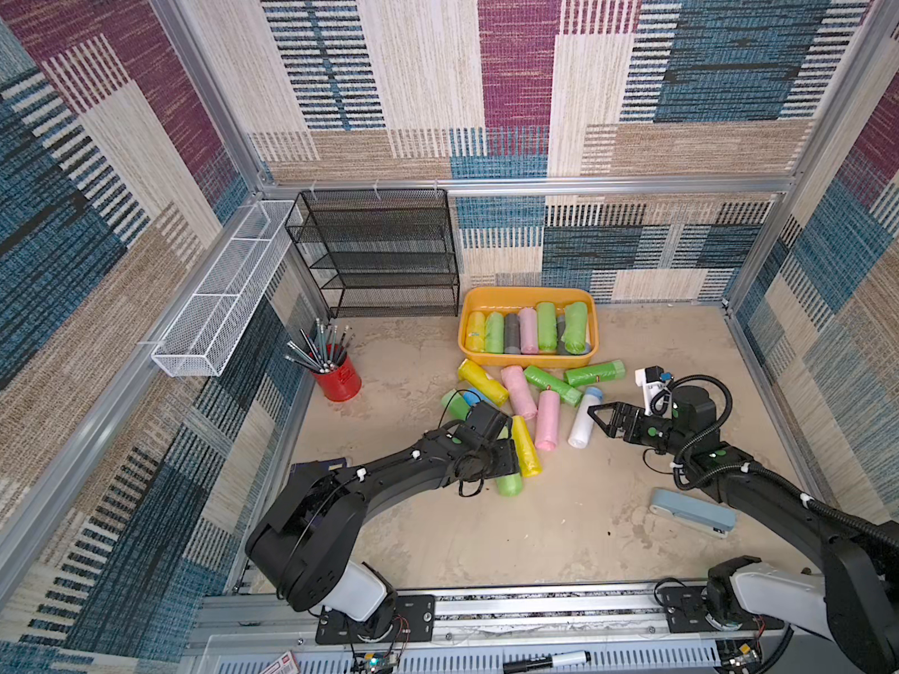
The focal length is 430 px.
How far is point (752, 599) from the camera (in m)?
0.618
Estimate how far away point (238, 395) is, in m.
0.881
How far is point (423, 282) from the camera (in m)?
1.185
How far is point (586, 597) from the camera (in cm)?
78.8
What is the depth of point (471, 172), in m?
0.954
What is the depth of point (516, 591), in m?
0.799
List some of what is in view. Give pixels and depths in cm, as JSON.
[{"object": "yellow trash bag roll", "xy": [476, 327], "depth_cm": 113.0}, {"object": "small dark grey roll", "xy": [512, 322], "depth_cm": 114.4}, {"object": "pink roll beside grey", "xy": [528, 315], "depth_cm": 114.4}, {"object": "middle pink roll", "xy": [548, 401], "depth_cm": 99.4}, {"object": "short green roll", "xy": [570, 394], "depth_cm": 100.5}, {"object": "red pen cup", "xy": [342, 384], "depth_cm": 108.1}]
